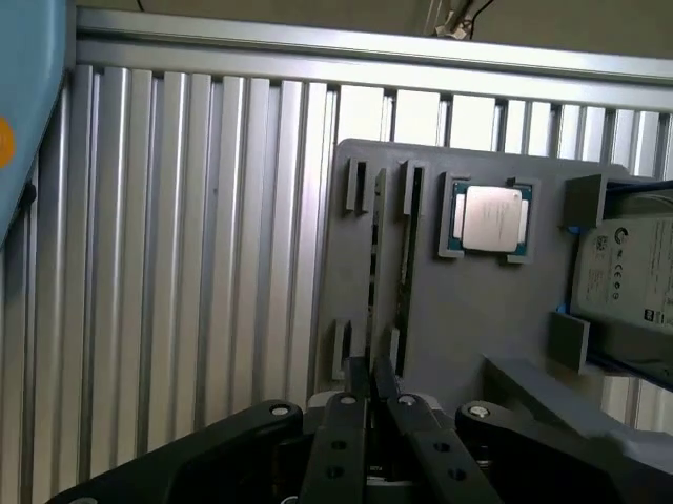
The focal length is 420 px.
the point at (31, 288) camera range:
28.6 cm
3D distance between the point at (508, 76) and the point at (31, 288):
36.8 cm
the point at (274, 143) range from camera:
29.0 cm
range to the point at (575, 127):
29.4 cm
